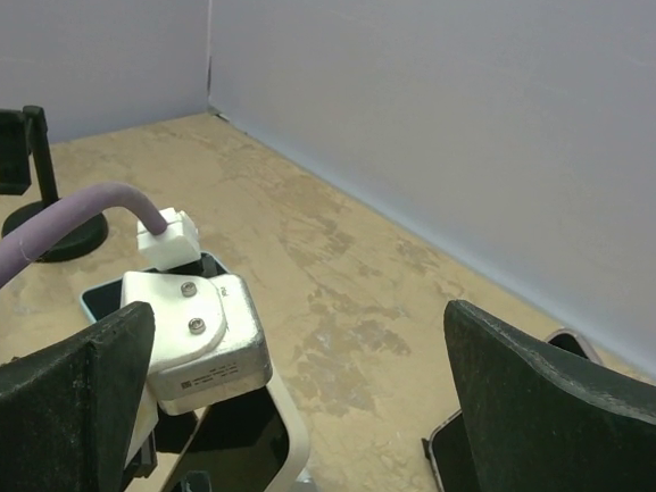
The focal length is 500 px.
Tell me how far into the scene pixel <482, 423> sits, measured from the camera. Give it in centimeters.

About 11.9 cm

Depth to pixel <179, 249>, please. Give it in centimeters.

About 18.0 cm

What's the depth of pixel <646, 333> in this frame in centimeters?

About 55.3 cm

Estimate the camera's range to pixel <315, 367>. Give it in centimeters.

About 46.9 cm

